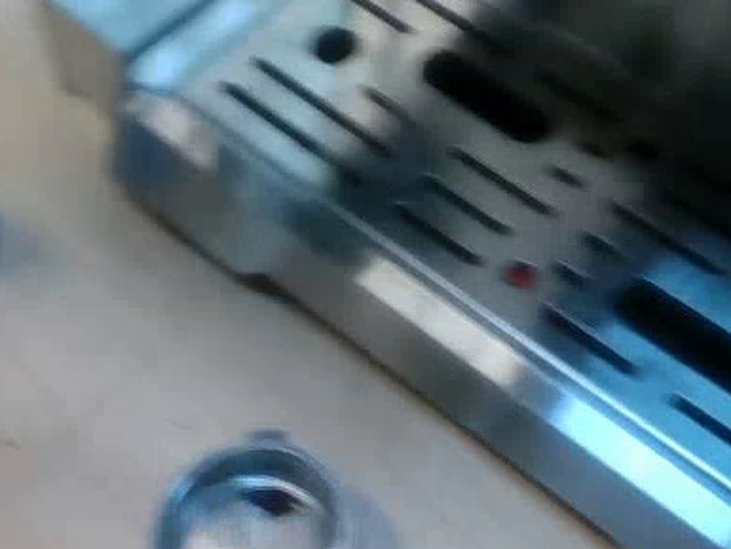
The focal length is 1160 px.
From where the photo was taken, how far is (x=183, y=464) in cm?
39.6

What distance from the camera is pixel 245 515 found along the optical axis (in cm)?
38.0

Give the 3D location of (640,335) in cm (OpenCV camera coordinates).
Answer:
(8.5, 1.9, 36.4)

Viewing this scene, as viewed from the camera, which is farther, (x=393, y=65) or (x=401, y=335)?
(x=393, y=65)

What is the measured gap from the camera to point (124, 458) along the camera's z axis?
15.60 inches

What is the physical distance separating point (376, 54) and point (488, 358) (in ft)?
0.425

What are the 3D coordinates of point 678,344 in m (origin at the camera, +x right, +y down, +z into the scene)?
(0.097, 0.022, 0.363)

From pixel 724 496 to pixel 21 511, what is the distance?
0.222 meters

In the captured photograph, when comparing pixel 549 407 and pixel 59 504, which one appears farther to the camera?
pixel 59 504

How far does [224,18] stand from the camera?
43.9cm

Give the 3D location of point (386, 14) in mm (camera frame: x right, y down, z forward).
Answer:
(8, -98, 435)

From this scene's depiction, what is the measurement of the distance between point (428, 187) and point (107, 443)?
0.465 ft

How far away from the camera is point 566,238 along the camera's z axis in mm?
383

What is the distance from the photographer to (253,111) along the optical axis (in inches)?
16.12

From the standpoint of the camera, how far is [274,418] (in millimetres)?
406

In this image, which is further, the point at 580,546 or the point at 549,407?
the point at 580,546

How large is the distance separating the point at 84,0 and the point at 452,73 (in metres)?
0.145

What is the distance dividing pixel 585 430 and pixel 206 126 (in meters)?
0.166

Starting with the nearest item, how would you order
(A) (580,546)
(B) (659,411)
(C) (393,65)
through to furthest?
(B) (659,411)
(A) (580,546)
(C) (393,65)

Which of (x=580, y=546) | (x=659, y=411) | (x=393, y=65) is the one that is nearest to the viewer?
(x=659, y=411)

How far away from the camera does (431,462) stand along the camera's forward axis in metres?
0.398

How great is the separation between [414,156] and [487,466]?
0.109m

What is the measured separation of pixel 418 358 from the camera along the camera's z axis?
1.222 ft
